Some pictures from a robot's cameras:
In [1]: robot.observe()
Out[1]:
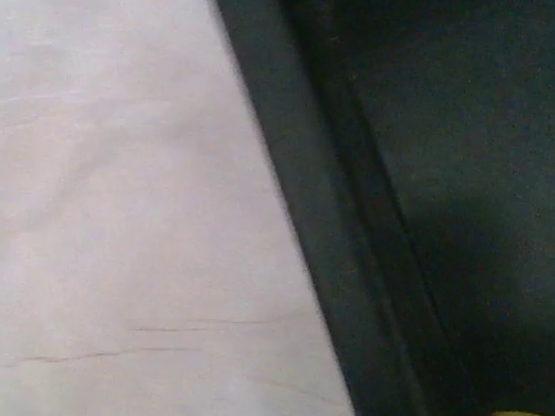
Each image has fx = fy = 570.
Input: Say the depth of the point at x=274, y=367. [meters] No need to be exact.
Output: 0.16 meters
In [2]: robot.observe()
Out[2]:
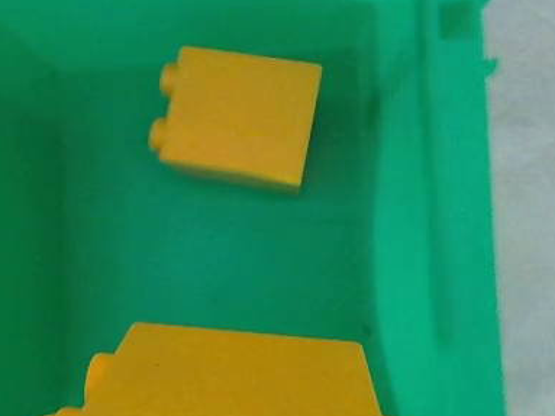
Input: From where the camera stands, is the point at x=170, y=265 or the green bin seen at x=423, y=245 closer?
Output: the green bin seen at x=423, y=245
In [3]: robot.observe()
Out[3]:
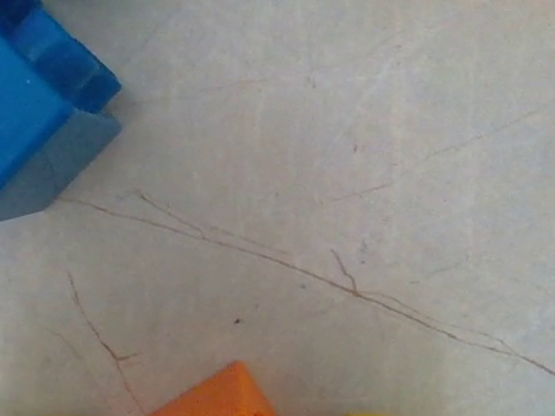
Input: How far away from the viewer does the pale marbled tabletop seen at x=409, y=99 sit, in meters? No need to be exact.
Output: 0.09 meters
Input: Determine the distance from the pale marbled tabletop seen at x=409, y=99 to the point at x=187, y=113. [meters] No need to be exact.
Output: 0.03 meters
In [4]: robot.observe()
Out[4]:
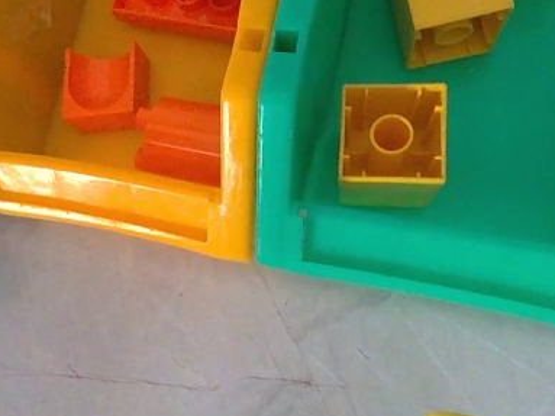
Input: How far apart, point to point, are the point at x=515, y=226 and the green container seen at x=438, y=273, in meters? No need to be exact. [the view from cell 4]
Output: 0.05 meters
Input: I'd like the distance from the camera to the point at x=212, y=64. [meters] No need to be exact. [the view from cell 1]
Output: 0.17 meters
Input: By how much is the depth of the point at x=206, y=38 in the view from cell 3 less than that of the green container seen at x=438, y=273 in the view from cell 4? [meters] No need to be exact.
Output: 0.10 meters
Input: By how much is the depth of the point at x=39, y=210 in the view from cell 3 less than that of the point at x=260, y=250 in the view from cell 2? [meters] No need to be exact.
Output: 0.10 meters
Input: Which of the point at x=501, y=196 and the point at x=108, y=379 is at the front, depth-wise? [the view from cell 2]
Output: the point at x=108, y=379
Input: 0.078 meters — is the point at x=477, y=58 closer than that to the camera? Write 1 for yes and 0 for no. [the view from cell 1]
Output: 0
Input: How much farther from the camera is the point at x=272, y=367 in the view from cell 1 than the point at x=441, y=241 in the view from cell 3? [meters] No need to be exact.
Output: 0.07 meters
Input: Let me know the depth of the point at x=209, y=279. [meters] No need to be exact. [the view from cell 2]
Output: 0.18 meters
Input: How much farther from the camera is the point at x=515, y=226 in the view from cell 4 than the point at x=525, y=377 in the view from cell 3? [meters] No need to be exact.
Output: 0.12 meters
